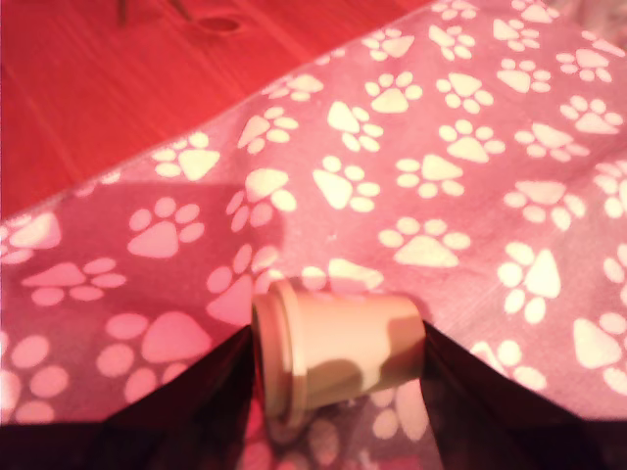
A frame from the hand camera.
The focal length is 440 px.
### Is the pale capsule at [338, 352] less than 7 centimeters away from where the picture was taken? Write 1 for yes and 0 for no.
0

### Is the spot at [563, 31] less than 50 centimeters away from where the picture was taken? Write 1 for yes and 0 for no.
1

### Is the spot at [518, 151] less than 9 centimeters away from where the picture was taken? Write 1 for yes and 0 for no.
0

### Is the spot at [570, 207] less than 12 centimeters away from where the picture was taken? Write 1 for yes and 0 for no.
0

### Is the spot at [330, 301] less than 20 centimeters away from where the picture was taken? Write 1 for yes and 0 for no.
1

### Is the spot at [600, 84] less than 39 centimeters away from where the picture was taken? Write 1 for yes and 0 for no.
1

